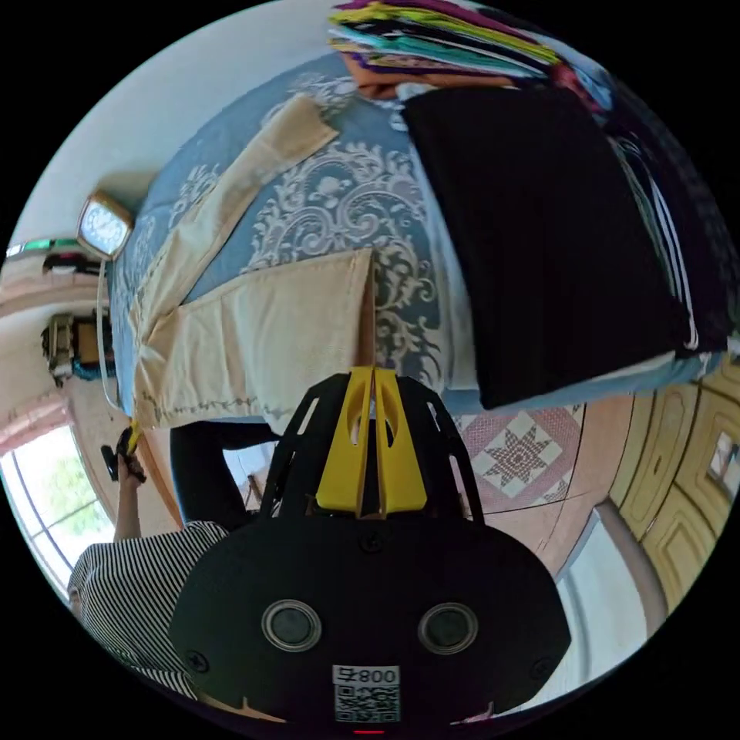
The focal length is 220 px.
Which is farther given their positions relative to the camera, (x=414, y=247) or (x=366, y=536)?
(x=414, y=247)

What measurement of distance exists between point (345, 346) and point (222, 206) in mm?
391

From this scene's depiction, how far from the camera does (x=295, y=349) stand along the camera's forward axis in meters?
0.30

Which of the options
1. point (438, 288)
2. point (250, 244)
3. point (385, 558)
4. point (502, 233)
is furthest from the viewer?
point (250, 244)

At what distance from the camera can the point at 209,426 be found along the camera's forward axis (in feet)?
1.82

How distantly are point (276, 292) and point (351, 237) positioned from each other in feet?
0.46

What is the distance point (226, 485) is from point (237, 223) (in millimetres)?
674

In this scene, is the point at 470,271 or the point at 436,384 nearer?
the point at 470,271

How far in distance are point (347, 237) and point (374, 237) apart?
0.04 meters

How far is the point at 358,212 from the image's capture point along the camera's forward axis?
249 mm

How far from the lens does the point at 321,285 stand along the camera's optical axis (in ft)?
0.92

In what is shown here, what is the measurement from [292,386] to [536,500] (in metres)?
1.29

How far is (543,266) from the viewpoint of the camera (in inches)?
6.08

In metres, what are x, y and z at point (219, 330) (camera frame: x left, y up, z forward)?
(0.290, 0.089, 0.345)

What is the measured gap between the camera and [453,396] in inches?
10.27

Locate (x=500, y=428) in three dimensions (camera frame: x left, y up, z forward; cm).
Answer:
(-54.3, -21.6, 81.0)

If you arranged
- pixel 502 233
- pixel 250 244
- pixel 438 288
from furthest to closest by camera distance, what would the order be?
1. pixel 250 244
2. pixel 438 288
3. pixel 502 233

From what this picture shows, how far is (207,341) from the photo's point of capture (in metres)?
0.36

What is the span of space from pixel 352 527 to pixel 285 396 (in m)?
0.30

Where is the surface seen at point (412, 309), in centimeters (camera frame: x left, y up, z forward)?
(-4.9, 8.3, 25.5)

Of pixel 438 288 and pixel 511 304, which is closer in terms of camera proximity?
pixel 511 304

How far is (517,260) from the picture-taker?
159mm

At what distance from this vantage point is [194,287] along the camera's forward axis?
36.0 cm
